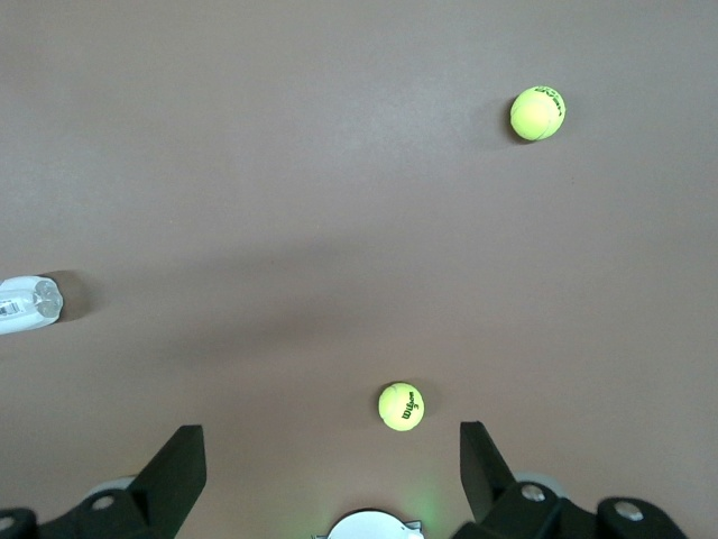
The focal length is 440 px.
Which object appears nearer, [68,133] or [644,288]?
[68,133]

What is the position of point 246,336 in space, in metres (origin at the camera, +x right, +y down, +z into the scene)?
(-0.175, 0.098, 0.657)

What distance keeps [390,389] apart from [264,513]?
31.9cm

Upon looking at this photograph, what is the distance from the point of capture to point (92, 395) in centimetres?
67.1

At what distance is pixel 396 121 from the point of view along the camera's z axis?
0.595m

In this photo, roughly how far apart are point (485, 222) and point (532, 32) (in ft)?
0.852

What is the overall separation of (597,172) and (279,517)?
0.742 metres

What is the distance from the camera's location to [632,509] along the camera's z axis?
0.094 m

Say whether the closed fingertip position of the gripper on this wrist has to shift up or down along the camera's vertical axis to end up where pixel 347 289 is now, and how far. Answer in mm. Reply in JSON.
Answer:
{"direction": "up", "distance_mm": 33}

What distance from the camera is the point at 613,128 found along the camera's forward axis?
1.985ft

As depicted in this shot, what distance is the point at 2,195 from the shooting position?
59.9 centimetres

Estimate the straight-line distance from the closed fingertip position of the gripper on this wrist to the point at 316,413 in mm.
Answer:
555

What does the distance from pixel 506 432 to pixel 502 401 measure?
58 millimetres

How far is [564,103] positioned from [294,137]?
37.6 cm

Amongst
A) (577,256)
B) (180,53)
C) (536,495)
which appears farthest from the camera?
(577,256)

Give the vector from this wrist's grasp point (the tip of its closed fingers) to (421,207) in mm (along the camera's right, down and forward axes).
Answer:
(96, -151, 458)

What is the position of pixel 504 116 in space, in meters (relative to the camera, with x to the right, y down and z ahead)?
(0.197, -0.214, 0.597)

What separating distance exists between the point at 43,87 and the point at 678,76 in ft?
2.816

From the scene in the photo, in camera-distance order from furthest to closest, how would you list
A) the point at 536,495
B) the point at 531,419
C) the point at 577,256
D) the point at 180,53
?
the point at 531,419, the point at 577,256, the point at 180,53, the point at 536,495

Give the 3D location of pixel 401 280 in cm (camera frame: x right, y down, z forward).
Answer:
(5.8, 1.3, 64.5)

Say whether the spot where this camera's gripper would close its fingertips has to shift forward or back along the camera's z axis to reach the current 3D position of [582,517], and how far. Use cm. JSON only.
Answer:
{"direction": "back", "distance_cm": 6.2}

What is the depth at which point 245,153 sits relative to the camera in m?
0.598

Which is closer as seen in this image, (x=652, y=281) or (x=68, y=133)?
(x=68, y=133)

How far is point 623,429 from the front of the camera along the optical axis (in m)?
0.712

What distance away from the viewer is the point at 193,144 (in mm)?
593

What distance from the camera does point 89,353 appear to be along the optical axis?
65.6 cm
